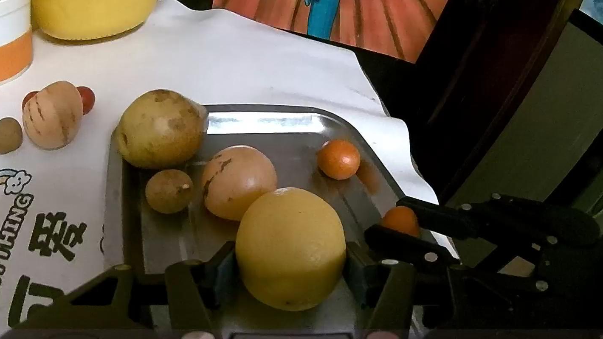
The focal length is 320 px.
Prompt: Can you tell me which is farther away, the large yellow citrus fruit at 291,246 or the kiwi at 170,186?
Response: the kiwi

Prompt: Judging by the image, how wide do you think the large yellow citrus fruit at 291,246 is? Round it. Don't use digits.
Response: five centimetres

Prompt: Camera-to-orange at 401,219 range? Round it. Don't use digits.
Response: nineteen centimetres

